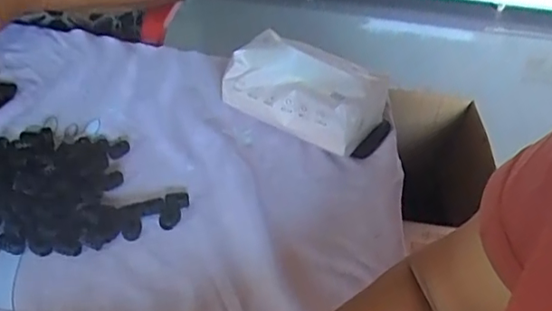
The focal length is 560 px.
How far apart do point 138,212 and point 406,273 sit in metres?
0.239

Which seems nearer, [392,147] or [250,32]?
[392,147]

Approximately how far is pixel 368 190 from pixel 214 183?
150mm

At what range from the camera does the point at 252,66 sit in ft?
1.942

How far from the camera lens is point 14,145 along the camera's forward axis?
1.765 ft

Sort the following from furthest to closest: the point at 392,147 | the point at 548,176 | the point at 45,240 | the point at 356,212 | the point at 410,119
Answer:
the point at 410,119 > the point at 392,147 > the point at 356,212 > the point at 45,240 > the point at 548,176

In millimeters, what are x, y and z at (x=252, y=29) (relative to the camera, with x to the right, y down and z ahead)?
(-74, -405, 1791)

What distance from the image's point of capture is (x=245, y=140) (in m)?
0.596

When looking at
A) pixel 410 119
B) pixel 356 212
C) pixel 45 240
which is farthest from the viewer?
pixel 410 119

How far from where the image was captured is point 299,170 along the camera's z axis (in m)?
0.558

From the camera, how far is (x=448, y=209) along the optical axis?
1057 millimetres

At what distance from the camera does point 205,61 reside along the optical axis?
700mm

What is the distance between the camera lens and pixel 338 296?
0.448m

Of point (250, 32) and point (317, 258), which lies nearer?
point (317, 258)

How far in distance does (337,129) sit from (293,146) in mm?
50

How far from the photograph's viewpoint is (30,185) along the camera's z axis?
48.2cm

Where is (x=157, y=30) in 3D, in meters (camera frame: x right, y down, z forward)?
(-0.185, -0.197, 0.876)

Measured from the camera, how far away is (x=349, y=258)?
47.9 cm

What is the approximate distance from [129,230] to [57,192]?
7.3 cm

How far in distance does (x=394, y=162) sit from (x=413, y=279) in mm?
214

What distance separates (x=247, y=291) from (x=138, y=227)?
11.8cm

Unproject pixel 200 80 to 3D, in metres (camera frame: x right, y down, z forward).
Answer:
(-0.090, -0.090, 0.665)

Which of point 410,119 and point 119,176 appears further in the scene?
point 410,119
